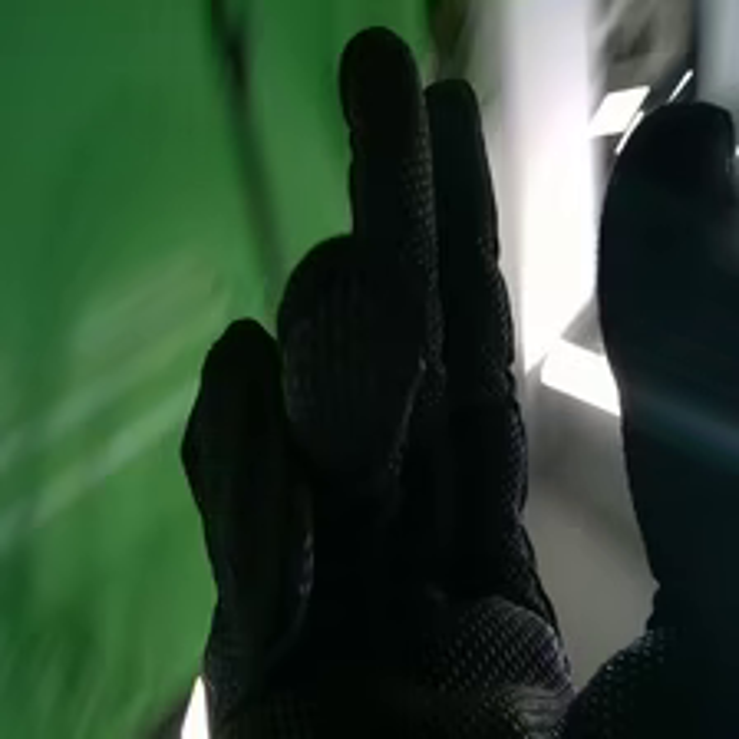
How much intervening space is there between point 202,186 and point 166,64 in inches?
7.91

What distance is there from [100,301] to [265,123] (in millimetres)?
550

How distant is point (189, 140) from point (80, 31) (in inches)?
10.64

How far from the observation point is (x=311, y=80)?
1.24m

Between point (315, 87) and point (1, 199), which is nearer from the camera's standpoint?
point (1, 199)

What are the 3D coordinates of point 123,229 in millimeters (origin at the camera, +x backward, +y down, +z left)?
(-1011, -212, 683)

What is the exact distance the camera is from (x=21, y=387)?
95.4cm

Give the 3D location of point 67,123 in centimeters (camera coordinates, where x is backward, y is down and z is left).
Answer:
(-93.0, -34.5, 77.0)

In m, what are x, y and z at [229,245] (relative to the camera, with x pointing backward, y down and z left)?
(-1.179, -0.216, 0.456)

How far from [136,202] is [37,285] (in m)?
0.26

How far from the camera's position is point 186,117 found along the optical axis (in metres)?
1.08

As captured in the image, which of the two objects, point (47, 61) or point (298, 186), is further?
point (298, 186)

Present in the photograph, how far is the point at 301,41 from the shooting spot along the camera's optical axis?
3.969 feet

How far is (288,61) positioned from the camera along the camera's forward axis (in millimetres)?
1194

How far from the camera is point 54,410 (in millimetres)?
988

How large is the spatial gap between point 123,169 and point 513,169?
2.36m

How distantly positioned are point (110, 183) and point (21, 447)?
0.45m

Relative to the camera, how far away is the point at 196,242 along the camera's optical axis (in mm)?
1118

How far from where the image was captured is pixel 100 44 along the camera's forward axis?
3.103 feet

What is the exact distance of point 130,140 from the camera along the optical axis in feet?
3.29
